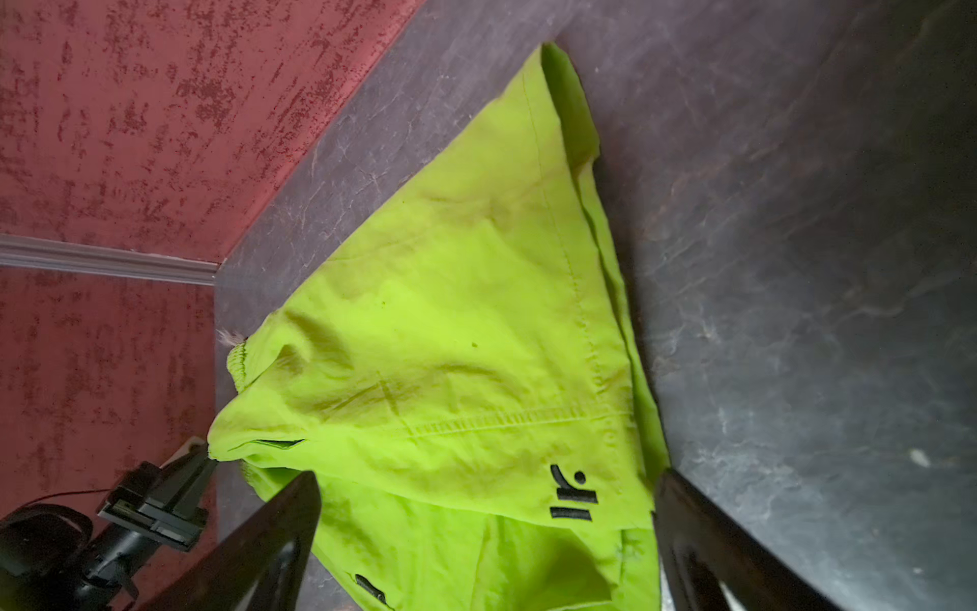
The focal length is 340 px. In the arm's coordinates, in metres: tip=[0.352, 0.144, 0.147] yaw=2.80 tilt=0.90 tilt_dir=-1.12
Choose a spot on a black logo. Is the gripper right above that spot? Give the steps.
Black logo: at (568, 493)
Going straight down, the gripper lands at: (629, 417)
Gap right in the image ≈ -0.035 m
Gap up in the image ≈ -0.044 m
Image right, in the arm's axes = (cos(yaw), sin(yaw)) = (cos(2.80), sin(2.80)) = (-0.942, 0.335)
Image up, in the arm's axes = (-sin(yaw), cos(yaw)) = (-0.335, -0.942)
Move = gap right · image right + gap up · image up = -0.035 · (-0.942, 0.335) + (-0.044) · (-0.335, -0.942) = (0.048, 0.030) m
New position = tip + move = (0.352, 0.144) + (0.048, 0.030) = (0.400, 0.174) m
Distance to move = √(0.048² + 0.030²) = 0.057 m
Lined up (within 0.02 m)? 0.057 ≥ 0.02, so no
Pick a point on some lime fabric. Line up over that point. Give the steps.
Lime fabric: at (442, 376)
Going straight down, the gripper lands at: (629, 417)
Gap right in the image ≈ -0.131 m
Gap up in the image ≈ 0.013 m
Image right, in the arm's axes = (cos(yaw), sin(yaw)) = (cos(2.80), sin(2.80)) = (-0.942, 0.335)
Image up, in the arm's axes = (-sin(yaw), cos(yaw)) = (-0.335, -0.942)
Move = gap right · image right + gap up · image up = -0.131 · (-0.942, 0.335) + 0.013 · (-0.335, -0.942) = (0.119, -0.056) m
New position = tip + move = (0.352, 0.144) + (0.119, -0.056) = (0.471, 0.088) m
Distance to move = √(0.119² + (-0.056)²) = 0.132 m
Lined up before moving (within 0.02 m)? 0.132 ≥ 0.02, so no
